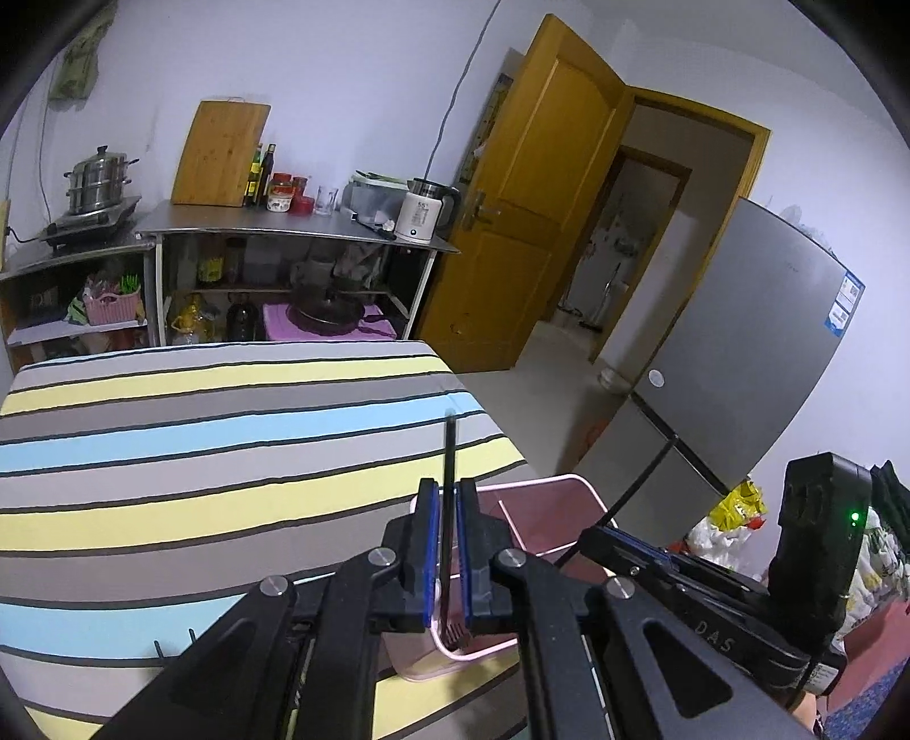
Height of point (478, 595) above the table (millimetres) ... 229
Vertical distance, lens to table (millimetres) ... 301
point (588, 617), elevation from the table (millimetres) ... 239
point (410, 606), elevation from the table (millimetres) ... 224
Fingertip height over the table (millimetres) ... 201
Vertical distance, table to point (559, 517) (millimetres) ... 110
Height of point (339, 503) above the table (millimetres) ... 0
